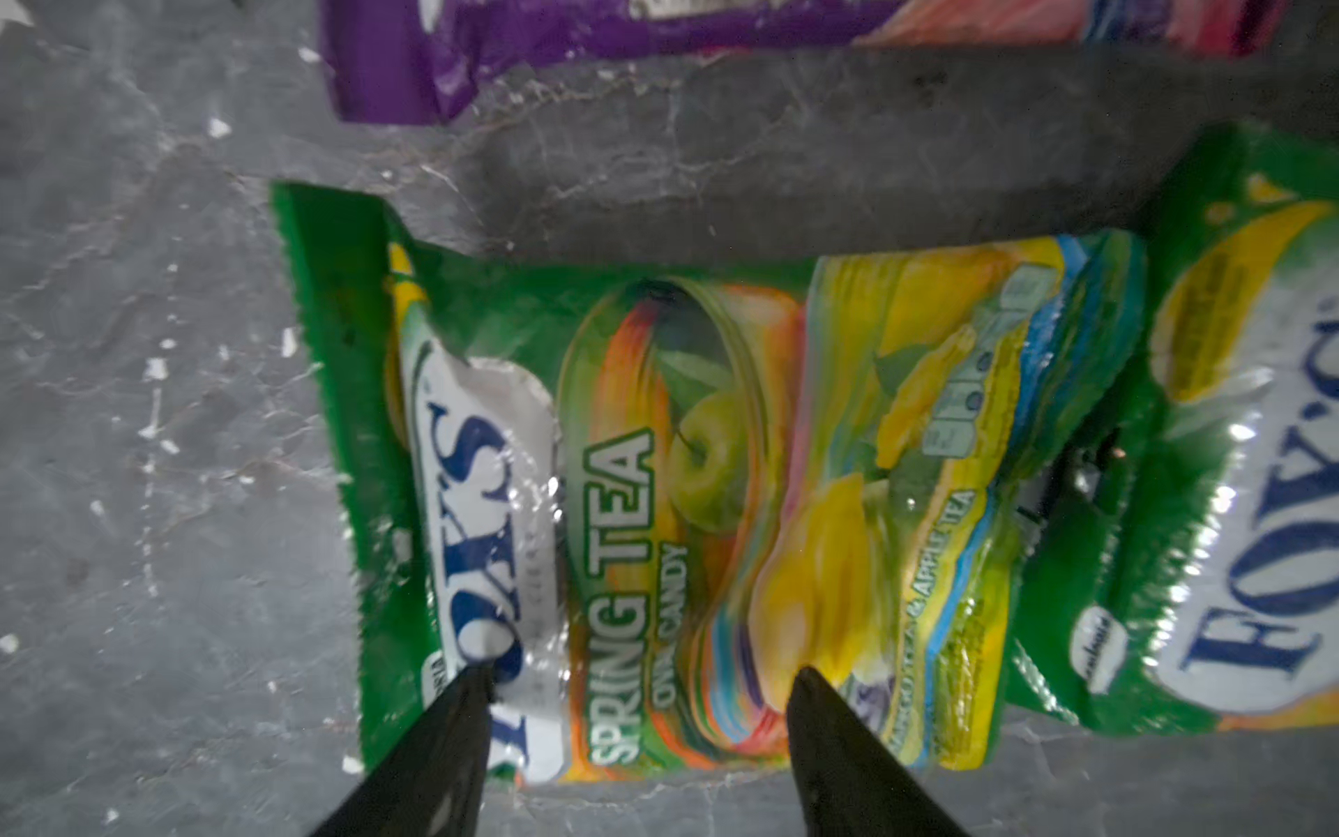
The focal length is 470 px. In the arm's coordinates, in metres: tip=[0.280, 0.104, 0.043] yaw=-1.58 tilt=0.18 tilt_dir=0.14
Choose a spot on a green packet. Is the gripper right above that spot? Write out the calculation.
Green packet: at (653, 471)
Going straight down, the gripper lands at: (648, 686)
Gap right in the image ≈ 0.001 m
Gap up in the image ≈ 0.043 m
Image right, in the arm's axes = (cos(yaw), sin(yaw)) = (cos(-1.58), sin(-1.58)) = (-0.009, -1.000)
Image up, in the arm's axes = (-sin(yaw), cos(yaw)) = (1.000, -0.009)
Move = gap right × image right + gap up × image up = 0.001 × (-0.009, -1.000) + 0.043 × (1.000, -0.009) = (0.043, -0.001) m
Target = tip + move = (0.280, 0.104) + (0.043, -0.001) = (0.323, 0.103) m
Length of the move = √(0.043² + (-0.001)²) = 0.043 m
Lined up (within 0.02 m)? 0.043 ≥ 0.02, so no
